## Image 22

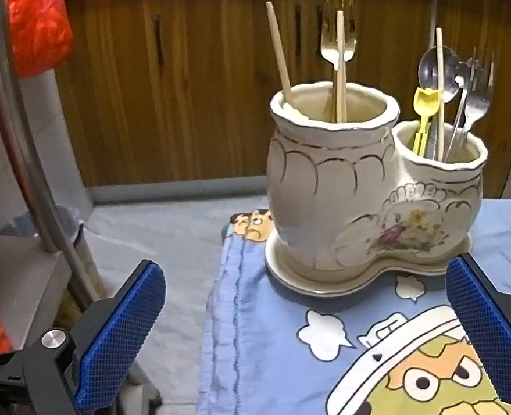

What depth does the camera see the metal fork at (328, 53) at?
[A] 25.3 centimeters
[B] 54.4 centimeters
A
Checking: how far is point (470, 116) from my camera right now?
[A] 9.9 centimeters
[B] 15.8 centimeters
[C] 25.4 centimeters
C
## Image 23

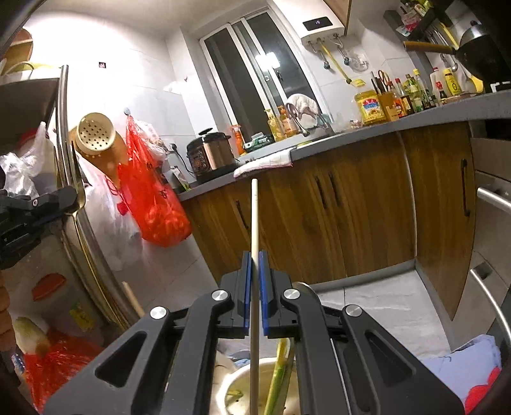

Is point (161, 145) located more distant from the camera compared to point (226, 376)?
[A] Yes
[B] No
A
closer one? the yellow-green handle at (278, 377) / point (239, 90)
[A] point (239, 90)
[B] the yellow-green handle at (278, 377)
B
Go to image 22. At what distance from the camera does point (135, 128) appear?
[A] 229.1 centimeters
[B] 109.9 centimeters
B
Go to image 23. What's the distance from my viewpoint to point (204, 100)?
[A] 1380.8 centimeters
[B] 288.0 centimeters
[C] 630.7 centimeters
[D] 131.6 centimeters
D
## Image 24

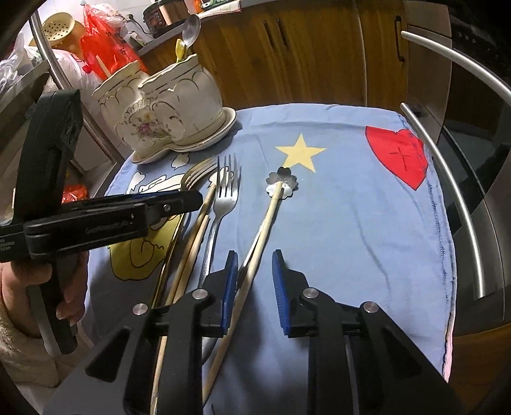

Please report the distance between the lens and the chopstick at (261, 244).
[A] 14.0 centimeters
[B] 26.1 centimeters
A
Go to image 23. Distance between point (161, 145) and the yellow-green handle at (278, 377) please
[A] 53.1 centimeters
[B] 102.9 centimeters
B
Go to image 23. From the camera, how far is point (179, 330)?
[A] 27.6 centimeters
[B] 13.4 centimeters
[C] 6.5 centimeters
C
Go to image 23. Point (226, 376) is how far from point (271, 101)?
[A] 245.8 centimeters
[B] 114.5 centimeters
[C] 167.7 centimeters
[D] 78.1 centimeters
C
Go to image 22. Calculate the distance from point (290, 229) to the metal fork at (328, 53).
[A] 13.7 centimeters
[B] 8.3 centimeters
A
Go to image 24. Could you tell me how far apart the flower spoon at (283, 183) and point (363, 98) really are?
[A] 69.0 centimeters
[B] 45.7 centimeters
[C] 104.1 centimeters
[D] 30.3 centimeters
C
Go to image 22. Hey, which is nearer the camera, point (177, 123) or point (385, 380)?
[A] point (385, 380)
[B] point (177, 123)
A
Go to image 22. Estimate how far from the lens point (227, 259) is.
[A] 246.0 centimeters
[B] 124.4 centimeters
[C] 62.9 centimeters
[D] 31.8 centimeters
D
